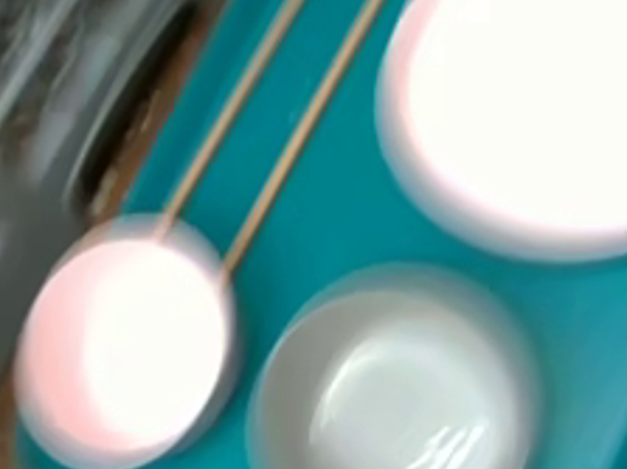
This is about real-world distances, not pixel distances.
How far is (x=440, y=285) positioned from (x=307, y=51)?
164mm

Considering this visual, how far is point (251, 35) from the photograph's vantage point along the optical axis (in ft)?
1.817

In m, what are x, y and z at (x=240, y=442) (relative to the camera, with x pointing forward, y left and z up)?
(0.475, 0.039, -0.108)

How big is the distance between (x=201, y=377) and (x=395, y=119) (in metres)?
0.167

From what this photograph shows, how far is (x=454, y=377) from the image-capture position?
44.6 centimetres

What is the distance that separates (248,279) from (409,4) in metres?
0.181

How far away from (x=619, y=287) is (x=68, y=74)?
1.000 feet

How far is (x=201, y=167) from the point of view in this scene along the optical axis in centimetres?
53.2

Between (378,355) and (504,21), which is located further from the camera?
(504,21)

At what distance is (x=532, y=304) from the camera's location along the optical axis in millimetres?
452

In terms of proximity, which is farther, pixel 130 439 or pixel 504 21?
pixel 504 21

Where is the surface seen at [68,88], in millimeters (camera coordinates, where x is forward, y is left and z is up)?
(500, 138, 82)

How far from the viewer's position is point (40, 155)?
1.634ft

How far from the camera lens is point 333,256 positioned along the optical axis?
49.2 centimetres

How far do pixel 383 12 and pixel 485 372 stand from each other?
21.5 centimetres

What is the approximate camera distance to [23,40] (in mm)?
599

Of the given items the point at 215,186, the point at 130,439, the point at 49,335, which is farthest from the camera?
the point at 215,186

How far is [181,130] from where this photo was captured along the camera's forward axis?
54.1 centimetres

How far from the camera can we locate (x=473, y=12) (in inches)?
19.64

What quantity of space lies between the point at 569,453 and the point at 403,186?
0.155m

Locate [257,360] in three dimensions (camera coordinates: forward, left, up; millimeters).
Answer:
(486, 31, -67)

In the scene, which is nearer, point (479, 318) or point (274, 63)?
point (479, 318)

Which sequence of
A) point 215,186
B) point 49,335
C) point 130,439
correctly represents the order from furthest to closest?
point 215,186, point 49,335, point 130,439
